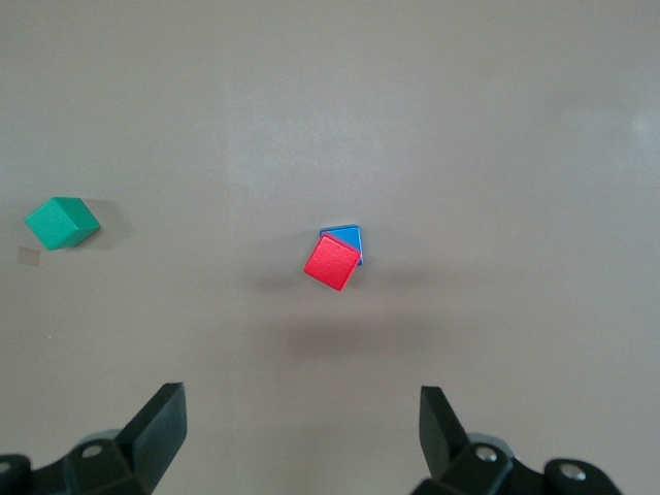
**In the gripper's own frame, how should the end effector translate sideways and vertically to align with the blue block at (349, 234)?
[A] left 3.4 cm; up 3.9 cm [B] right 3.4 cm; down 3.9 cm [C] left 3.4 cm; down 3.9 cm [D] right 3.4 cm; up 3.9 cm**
[D]

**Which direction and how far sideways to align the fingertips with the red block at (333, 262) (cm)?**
Right 1.5 cm.

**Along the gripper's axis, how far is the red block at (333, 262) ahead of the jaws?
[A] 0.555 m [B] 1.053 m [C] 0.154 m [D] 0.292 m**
[D]

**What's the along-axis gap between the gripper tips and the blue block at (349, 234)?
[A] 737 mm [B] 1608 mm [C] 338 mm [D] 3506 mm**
[C]

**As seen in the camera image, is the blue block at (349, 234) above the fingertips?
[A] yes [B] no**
[A]

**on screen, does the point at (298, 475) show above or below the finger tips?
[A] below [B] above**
[A]

